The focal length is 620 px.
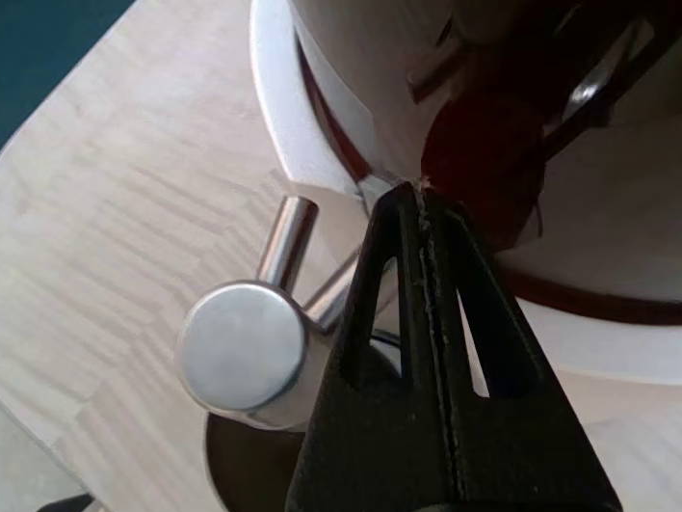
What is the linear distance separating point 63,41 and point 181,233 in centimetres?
63.6

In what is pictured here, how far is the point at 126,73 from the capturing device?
1.560ft

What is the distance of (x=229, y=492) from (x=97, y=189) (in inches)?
9.06

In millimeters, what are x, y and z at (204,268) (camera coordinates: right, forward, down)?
(-89, 413, 8)

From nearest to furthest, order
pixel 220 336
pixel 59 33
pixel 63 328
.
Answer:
pixel 220 336, pixel 63 328, pixel 59 33

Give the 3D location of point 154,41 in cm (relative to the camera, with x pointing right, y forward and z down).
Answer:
(-14.4, 48.0, -16.5)

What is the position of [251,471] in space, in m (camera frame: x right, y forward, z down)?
(-0.049, 0.352, 0.119)

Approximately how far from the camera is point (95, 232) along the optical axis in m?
0.439

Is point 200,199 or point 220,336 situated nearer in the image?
point 220,336

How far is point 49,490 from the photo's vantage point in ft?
3.825

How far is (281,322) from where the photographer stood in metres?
0.126

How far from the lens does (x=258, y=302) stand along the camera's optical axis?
127 millimetres

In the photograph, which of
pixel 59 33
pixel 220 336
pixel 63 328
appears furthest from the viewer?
pixel 59 33

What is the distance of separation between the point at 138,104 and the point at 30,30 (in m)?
0.600

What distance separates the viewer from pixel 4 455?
1204 millimetres

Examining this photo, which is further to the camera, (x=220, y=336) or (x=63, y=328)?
(x=63, y=328)

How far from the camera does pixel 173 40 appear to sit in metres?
0.477

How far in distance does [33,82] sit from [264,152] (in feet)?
2.061

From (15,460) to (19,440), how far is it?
36mm

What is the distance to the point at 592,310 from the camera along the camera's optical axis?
0.139 meters

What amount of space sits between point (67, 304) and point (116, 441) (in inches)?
3.91

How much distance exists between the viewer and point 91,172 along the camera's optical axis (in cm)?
45.5
